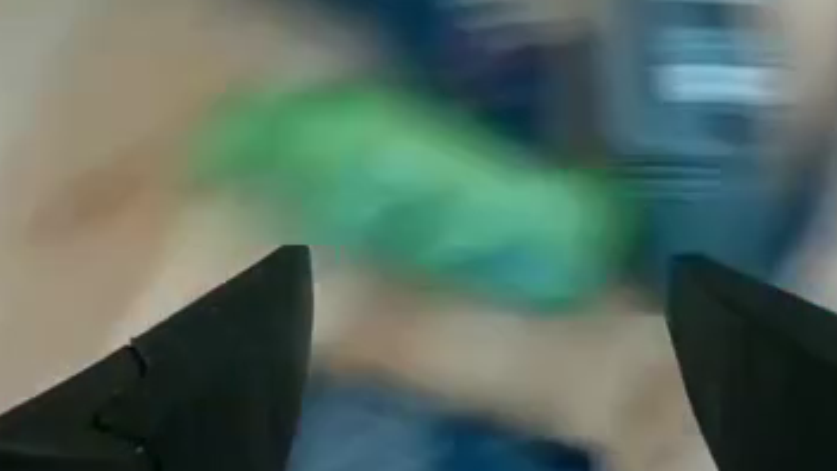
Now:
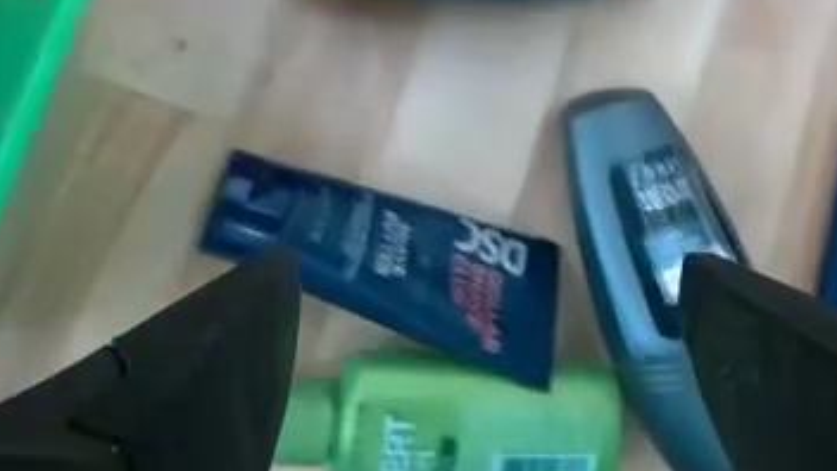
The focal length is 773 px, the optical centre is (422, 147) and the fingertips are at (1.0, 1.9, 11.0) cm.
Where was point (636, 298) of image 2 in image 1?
[646, 91]
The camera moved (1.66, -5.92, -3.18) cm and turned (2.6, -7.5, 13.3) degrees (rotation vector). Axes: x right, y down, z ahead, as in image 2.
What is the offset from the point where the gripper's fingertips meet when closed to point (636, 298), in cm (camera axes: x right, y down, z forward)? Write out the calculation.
Match in image 1: (646, 91)
Lens distortion: small
Without the rotation = (646, 91) rotated by (-2.6, 7.5, -13.3) degrees = (743, 60)
Disparity in y = 60 − 298 = -238 px
Pixels from centre = 60 − 147 = -87 px
Depth = (focal length × move down − pixels from centre × move ahead) ÷ disparity = (773 × (-5.92) − (-87) × (-3.18)) ÷ (-238) = (-4576.16 − 276.66) ÷ (-238) = -4852.82 ÷ (-238) = 20.4 cm
Right of the camera = (x − centre x) × depth ÷ focal length = (636 − 422) × 20.4 ÷ 773 = 5.6 cm
Down from the camera = (y − centre y) × depth ÷ focal length = (298 − 147) × 20.4 ÷ 773 = 4.0 cm
Offset = (right, down, depth) − fingertips = (5.6, 4.0, 20.4) − (1.0, 1.9, 11.0) = (4.6, 2.1, 9.4) cm
Between the fingers? no
